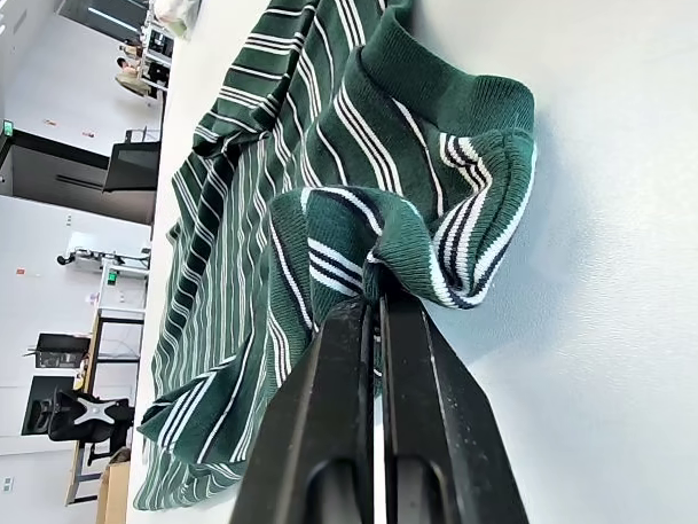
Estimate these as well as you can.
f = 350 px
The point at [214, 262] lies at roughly 359 mm from the camera.
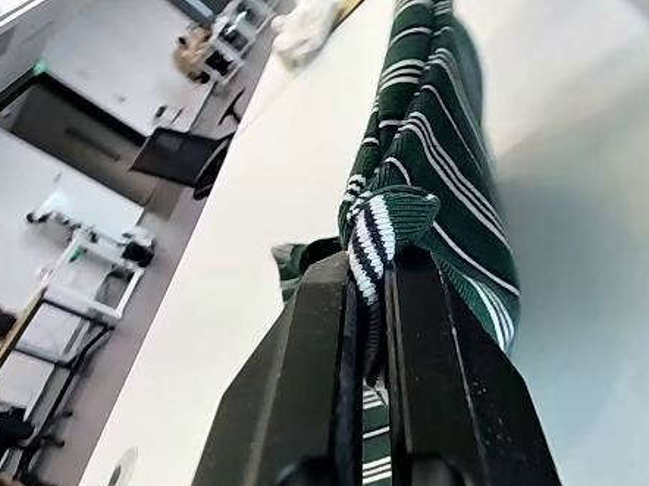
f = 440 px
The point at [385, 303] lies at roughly 73 mm from the camera.
